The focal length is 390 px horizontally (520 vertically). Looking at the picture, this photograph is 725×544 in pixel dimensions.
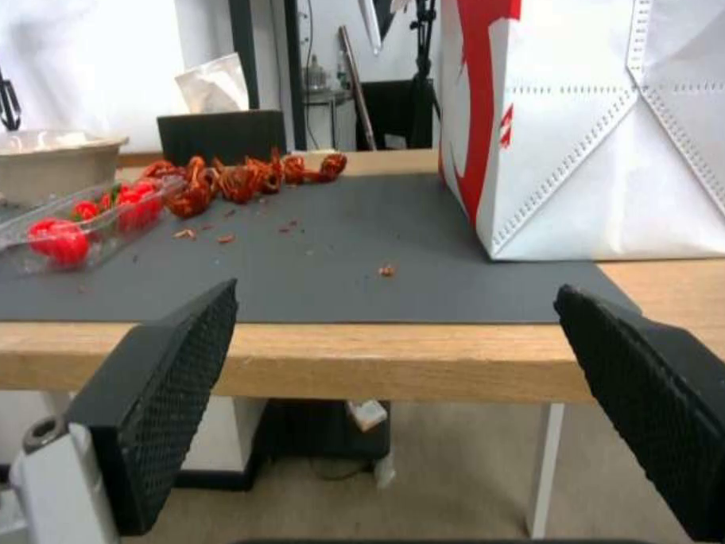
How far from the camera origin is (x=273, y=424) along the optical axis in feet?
4.234

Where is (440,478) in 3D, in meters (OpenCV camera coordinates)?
(0.240, 0.472, 1.169)

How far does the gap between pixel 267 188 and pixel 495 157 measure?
342mm

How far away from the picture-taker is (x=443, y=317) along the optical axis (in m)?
0.241

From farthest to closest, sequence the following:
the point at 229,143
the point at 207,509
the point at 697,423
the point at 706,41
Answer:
the point at 207,509
the point at 229,143
the point at 706,41
the point at 697,423

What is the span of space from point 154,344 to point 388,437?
1.196 m

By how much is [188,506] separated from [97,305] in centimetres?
104.4

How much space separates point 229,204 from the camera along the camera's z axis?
511 mm

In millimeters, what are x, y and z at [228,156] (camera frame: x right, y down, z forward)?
(-269, -175, 773)

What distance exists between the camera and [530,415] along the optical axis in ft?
4.441

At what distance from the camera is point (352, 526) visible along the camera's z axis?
41.73 inches

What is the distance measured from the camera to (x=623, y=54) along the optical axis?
0.862 ft

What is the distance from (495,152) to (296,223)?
220mm

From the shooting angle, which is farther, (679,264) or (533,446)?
(533,446)

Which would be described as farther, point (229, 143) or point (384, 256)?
point (229, 143)

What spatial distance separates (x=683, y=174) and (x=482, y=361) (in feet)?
0.675

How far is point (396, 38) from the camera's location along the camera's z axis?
2653 millimetres

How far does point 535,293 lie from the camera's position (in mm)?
260

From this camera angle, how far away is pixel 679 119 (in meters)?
0.270

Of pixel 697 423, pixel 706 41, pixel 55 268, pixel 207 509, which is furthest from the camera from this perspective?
pixel 207 509

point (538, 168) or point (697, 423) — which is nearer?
point (697, 423)

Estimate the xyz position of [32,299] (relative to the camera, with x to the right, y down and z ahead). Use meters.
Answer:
(-0.261, 0.016, 0.301)

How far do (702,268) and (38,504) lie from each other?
1.236 feet
